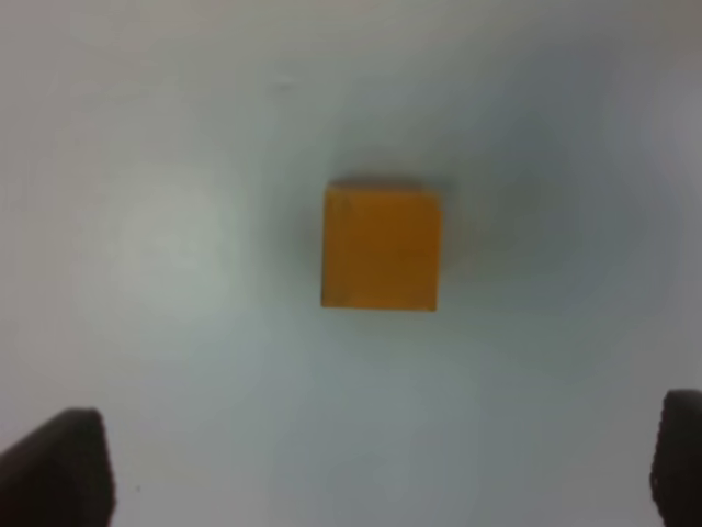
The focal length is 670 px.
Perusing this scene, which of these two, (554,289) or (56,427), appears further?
(554,289)

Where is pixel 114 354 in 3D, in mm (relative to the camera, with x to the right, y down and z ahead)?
(-92, 34, 258)

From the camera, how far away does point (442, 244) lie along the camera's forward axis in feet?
0.84

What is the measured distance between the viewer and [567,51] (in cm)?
24.9

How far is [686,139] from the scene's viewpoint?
25.5 cm

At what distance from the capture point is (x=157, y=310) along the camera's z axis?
257mm

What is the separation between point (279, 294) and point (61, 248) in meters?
0.08

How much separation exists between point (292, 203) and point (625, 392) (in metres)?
0.15

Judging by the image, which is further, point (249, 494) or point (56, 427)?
point (249, 494)

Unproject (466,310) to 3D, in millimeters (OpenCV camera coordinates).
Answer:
(44, 18, 261)

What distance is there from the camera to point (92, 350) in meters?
0.26

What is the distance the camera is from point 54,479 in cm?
10.0

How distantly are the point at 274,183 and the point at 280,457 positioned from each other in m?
0.11

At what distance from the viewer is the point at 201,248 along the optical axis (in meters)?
0.25

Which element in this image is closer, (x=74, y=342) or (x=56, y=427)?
(x=56, y=427)

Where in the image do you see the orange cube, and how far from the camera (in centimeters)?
(382, 248), 22.1 centimeters

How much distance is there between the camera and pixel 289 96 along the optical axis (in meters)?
0.25

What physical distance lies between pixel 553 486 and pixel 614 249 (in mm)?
99
